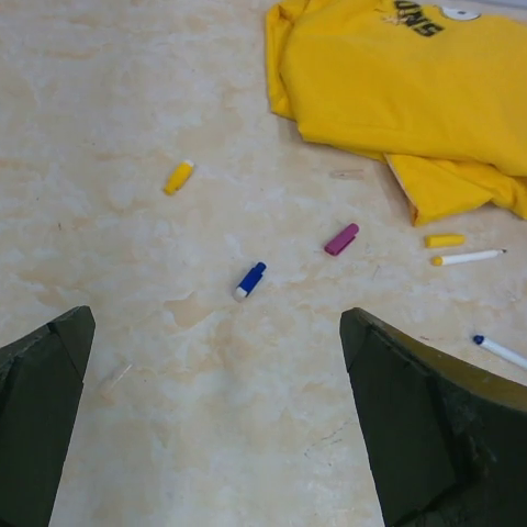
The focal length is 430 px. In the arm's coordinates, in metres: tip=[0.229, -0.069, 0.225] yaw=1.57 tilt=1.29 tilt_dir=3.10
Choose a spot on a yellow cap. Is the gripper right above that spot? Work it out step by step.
Yellow cap: pixel (435, 240)
Where the gripper would land: (179, 395)
Gap right in the image ≈ 0.247 m
Gap up in the image ≈ 0.153 m
Image right, in the arm's axes = (cos(yaw), sin(yaw)) = (cos(1.57), sin(1.57)) = (0.001, 1.000)
Image up, in the arm's axes = (-sin(yaw), cos(yaw)) = (-1.000, 0.001)
Move = gap right × image right + gap up × image up = 0.247 × (0.001, 1.000) + 0.153 × (-1.000, 0.001) = (-0.153, 0.247) m
New position = tip + move = (0.229, -0.069) + (-0.153, 0.247) = (0.076, 0.178) m
Distance to move = √((-0.153)² + 0.247²) = 0.291 m
Lined up (within 0.02 m)? 0.291 ≥ 0.02, so no
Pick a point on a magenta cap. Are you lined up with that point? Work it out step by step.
Magenta cap: pixel (337, 244)
Where the gripper would land: (179, 395)
Gap right in the image ≈ 0.142 m
Gap up in the image ≈ 0.140 m
Image right, in the arm's axes = (cos(yaw), sin(yaw)) = (cos(1.57), sin(1.57)) = (0.001, 1.000)
Image up, in the arm's axes = (-sin(yaw), cos(yaw)) = (-1.000, 0.001)
Move = gap right × image right + gap up × image up = 0.142 × (0.001, 1.000) + 0.140 × (-1.000, 0.001) = (-0.140, 0.142) m
New position = tip + move = (0.229, -0.069) + (-0.140, 0.142) = (0.089, 0.073) m
Distance to move = √((-0.140)² + 0.142²) = 0.199 m
Lined up (within 0.02 m)? 0.199 ≥ 0.02, so no
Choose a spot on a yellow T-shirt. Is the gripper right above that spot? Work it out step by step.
Yellow T-shirt: pixel (445, 93)
Where the gripper would land: (179, 395)
Gap right in the image ≈ 0.250 m
Gap up in the image ≈ 0.290 m
Image right, in the arm's axes = (cos(yaw), sin(yaw)) = (cos(1.57), sin(1.57)) = (0.001, 1.000)
Image up, in the arm's axes = (-sin(yaw), cos(yaw)) = (-1.000, 0.001)
Move = gap right × image right + gap up × image up = 0.250 × (0.001, 1.000) + 0.290 × (-1.000, 0.001) = (-0.290, 0.250) m
New position = tip + move = (0.229, -0.069) + (-0.290, 0.250) = (-0.061, 0.181) m
Distance to move = √((-0.290)² + 0.250²) = 0.383 m
Lined up (within 0.02 m)? 0.383 ≥ 0.02, so no
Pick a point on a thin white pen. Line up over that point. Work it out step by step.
Thin white pen: pixel (499, 350)
Where the gripper would land: (179, 395)
Gap right in the image ≈ 0.294 m
Gap up in the image ≈ 0.046 m
Image right, in the arm's axes = (cos(yaw), sin(yaw)) = (cos(1.57), sin(1.57)) = (0.001, 1.000)
Image up, in the arm's axes = (-sin(yaw), cos(yaw)) = (-1.000, 0.001)
Move = gap right × image right + gap up × image up = 0.294 × (0.001, 1.000) + 0.046 × (-1.000, 0.001) = (-0.046, 0.294) m
New position = tip + move = (0.229, -0.069) + (-0.046, 0.294) = (0.183, 0.225) m
Distance to move = √((-0.046)² + 0.294²) = 0.298 m
Lined up to begin with (within 0.02 m)? 0.298 ≥ 0.02, so no
